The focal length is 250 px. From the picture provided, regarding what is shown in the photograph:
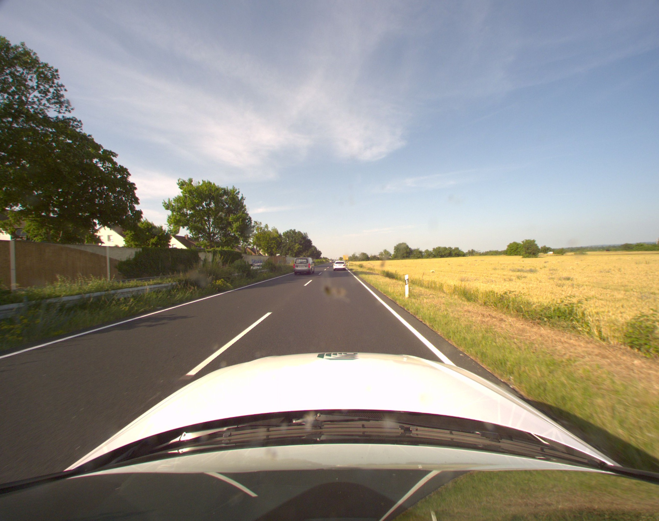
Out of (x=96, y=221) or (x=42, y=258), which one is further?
(x=96, y=221)

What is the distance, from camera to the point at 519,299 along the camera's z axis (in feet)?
30.7

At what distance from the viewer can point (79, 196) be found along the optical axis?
75.1ft

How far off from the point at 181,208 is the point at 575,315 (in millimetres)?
52040

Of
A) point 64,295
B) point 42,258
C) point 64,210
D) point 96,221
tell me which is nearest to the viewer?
point 64,295

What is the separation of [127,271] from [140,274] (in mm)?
1641

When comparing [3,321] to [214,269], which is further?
[214,269]

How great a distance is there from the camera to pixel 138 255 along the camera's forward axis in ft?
78.7

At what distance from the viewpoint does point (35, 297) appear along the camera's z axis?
586 centimetres

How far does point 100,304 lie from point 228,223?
44.2 metres

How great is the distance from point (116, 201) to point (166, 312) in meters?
25.1

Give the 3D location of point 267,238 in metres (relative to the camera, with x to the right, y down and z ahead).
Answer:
(-20.31, -6.23, 75.09)

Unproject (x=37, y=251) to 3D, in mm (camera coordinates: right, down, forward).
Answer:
(-19239, -445, 16002)

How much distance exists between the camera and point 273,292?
11693 mm

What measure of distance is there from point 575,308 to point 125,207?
35.3 meters

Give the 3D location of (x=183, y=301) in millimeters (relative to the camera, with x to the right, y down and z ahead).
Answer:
(-6020, 1677, 9852)

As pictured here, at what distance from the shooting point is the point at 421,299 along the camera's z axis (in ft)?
31.1

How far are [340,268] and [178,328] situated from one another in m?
29.2

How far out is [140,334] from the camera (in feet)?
17.3

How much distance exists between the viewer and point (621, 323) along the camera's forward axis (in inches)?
240

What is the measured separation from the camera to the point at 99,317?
259 inches

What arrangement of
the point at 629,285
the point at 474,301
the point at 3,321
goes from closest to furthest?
the point at 3,321
the point at 474,301
the point at 629,285

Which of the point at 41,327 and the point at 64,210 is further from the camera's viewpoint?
the point at 64,210
